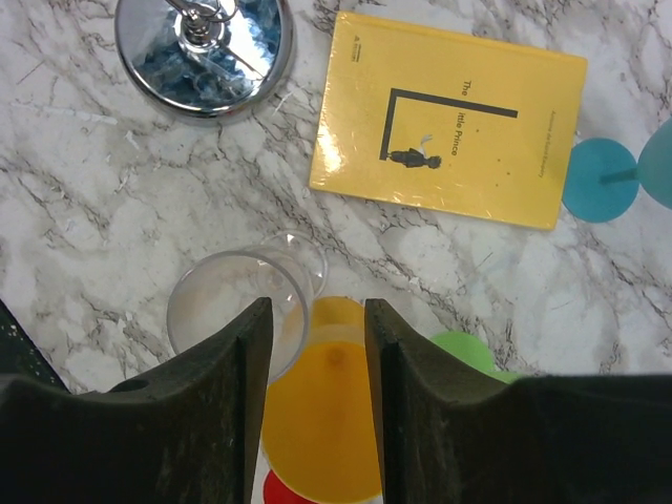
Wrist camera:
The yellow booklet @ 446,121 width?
About 14.5 centimetres.
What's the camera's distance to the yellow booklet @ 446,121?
About 34.5 centimetres.
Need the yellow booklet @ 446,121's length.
About 21.5 centimetres.
